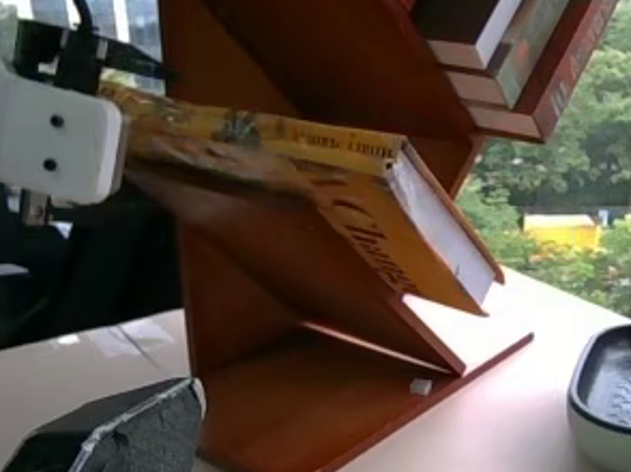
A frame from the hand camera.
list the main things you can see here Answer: wooden shelf, books, white table, dark-and-white tray or dish, gripper parts, trees outside
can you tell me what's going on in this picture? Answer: a brown wooden shelf with slanted tiers stands on a white surface by a window, holding a thick yellow book and some others, with parts of a robot or gripper at the left edge.
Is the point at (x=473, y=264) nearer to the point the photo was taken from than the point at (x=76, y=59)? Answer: nope
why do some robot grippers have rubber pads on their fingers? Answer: the rubber adds friction so that objects are less likely to slip.
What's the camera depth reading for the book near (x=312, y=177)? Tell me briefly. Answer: The camera is 16.3 in from the book near (x=312, y=177).
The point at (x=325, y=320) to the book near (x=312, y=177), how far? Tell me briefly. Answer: It comes to 11.5 in.
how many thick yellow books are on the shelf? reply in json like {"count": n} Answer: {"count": 1}
